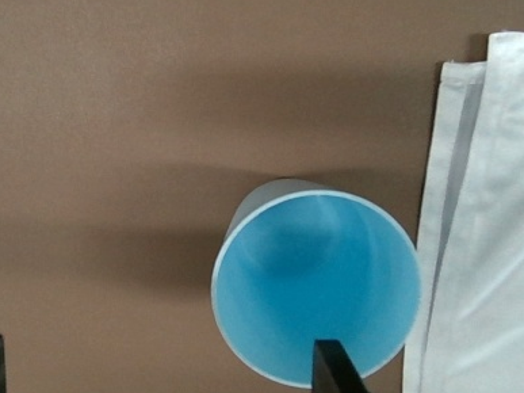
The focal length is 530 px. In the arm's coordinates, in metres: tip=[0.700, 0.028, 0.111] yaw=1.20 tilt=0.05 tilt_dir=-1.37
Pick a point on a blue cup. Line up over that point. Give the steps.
Blue cup: pixel (316, 263)
Going straight down, the gripper lands at: (181, 256)
Offset right in the image ≈ 0.070 m
Offset up in the image ≈ -0.004 m
Image right, in the arm's axes = (cos(yaw), sin(yaw)) = (cos(1.20), sin(1.20)) = (0.362, 0.932)
Image up, in the arm's axes = (-sin(yaw), cos(yaw)) = (-0.932, 0.362)
Move = offset right × image right + offset up × image up = 0.070 × (0.362, 0.932) + (-0.004) × (-0.932, 0.362) = (0.029, 0.064) m
New position = tip + move = (0.700, 0.028) + (0.029, 0.064) = (0.729, 0.092) m
Length of the move = √(0.029² + 0.064²) = 0.070 m
Lined up already (within 0.02 m)? 0.070 ≥ 0.02, so no
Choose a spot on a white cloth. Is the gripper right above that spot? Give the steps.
White cloth: pixel (515, 347)
Going straight down, the gripper lands at: (181, 256)
Offset right in the image ≈ 0.176 m
Offset up in the image ≈ -0.051 m
Image right, in the arm's axes = (cos(yaw), sin(yaw)) = (cos(1.20), sin(1.20)) = (0.362, 0.932)
Image up, in the arm's axes = (-sin(yaw), cos(yaw)) = (-0.932, 0.362)
Move = offset right × image right + offset up × image up = 0.176 × (0.362, 0.932) + (-0.051) × (-0.932, 0.362) = (0.111, 0.146) m
New position = tip + move = (0.700, 0.028) + (0.111, 0.146) = (0.811, 0.174) m
Length of the move = √(0.111² + 0.146²) = 0.183 m
Lined up (within 0.02 m)? 0.183 ≥ 0.02, so no
